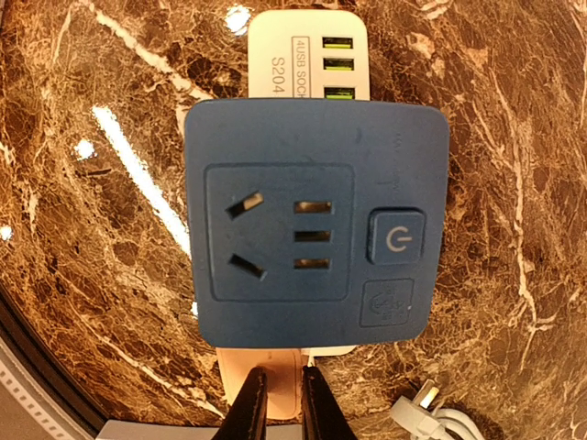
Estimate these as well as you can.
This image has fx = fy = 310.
Prompt: How far does the white power strip @ column 306, row 52 sit from the gripper fingertips, in centimetres? A rough figure will do. Format: JSON
Response: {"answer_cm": 12}

Prompt: In the wrist camera image, what side-to-side and up-down translation aligns the tool tip with the blue socket adapter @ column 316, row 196, in centimetres? A rough figure will do. Format: JSON Count left and down as positive.
Response: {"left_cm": -1, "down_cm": -6}

Prompt: How far away from the viewer does the blue socket adapter sit, in centimetres? A rough figure will do. Format: JSON
Response: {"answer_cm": 6}

